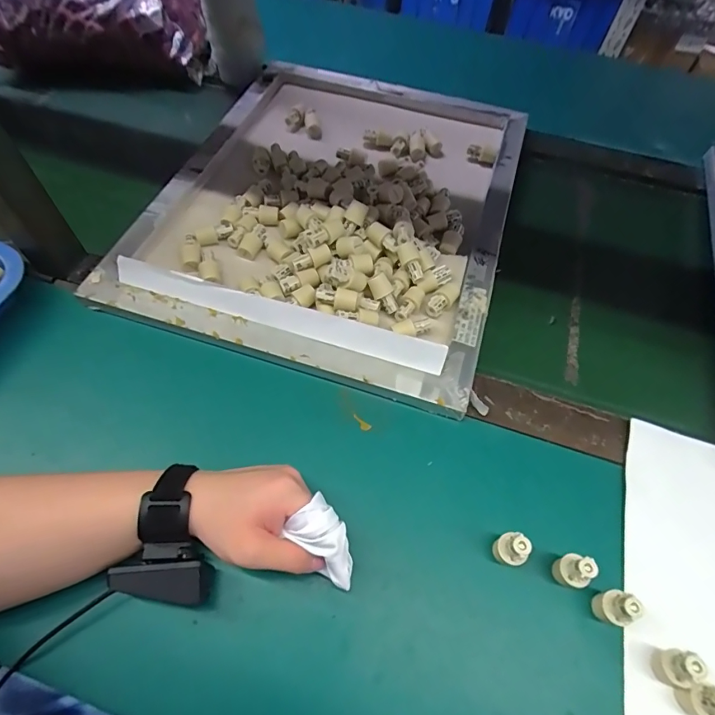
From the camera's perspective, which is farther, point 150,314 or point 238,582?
point 150,314

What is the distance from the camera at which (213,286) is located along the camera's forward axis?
449 mm

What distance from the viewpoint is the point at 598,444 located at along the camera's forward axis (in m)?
0.423

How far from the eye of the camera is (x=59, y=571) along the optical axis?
32.0cm

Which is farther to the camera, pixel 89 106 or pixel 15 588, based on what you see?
pixel 89 106

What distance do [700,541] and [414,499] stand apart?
0.836ft

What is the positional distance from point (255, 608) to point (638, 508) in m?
0.343

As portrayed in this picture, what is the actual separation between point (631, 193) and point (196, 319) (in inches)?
24.92

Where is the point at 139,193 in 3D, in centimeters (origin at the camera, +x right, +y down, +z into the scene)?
(-28.4, -21.3, 57.7)

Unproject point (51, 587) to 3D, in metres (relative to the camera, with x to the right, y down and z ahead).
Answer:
(-0.224, 0.168, 0.324)

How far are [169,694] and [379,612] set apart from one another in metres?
0.162

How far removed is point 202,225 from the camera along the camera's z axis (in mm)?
524

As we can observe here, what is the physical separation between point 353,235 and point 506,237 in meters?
0.189

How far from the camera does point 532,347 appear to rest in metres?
0.488

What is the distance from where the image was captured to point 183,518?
327 millimetres

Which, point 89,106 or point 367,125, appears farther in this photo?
point 89,106

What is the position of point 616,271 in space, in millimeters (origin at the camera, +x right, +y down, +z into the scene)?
(327, -108, 557)

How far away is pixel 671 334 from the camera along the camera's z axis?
512 millimetres

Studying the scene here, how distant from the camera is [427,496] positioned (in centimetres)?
39.6

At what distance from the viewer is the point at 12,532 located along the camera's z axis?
1.028 ft

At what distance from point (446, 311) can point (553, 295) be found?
0.142 meters

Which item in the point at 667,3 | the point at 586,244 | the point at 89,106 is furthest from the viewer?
the point at 667,3

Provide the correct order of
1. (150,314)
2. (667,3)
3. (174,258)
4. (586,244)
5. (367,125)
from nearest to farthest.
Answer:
(150,314) → (174,258) → (586,244) → (367,125) → (667,3)
